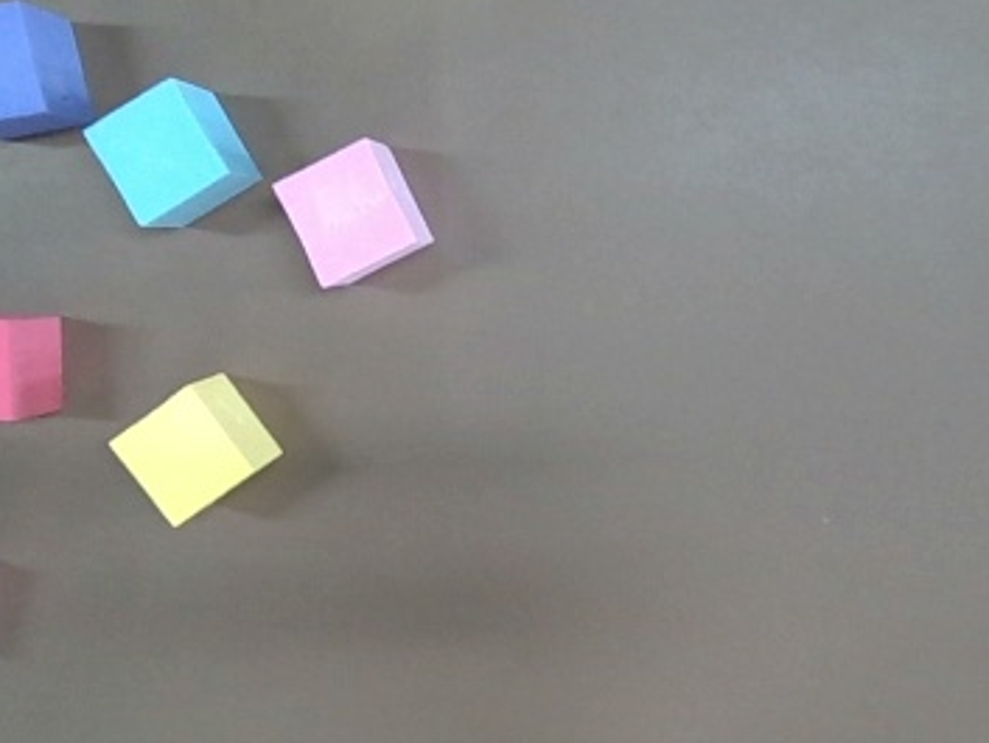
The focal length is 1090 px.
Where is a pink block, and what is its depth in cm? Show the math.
Pixel: (351, 208)
Edges: (325, 157), (380, 267)
Size in pixels = √((380 - 325)² + (267 - 157)²) = 123 px
Actual size ≈ 6.7 cm
Distance from the camera = focal length × actual size / size in pixels = 1090 × 6.7 / 123 = 59.4 cm
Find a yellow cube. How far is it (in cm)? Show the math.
Pixel: (200, 441)
Edges: (145, 485), (247, 410)
Size in pixels = √((247 - 145)² + (485 - 410)²) = 127 px
Actual size ≈ 7.2 cm
Distance from the camera = focal length × actual size / size in pixels = 1090 × 7.2 / 127 = 61.8 cm
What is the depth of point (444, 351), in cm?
67.5
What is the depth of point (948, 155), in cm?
64.9
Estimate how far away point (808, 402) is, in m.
0.68
